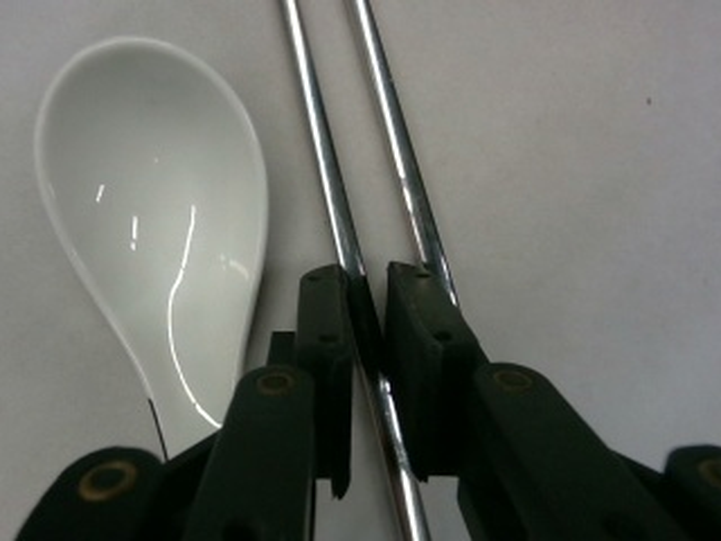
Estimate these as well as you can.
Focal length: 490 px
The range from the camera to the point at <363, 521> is 11.2 centimetres.
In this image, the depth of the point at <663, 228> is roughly 12.1 centimetres.
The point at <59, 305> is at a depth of 10.4 centimetres.
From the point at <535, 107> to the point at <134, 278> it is 10.0 centimetres.
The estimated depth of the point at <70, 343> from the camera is 10.4 centimetres.
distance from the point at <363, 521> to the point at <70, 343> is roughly 7.8 centimetres
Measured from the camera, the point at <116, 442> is 10.5 centimetres away.
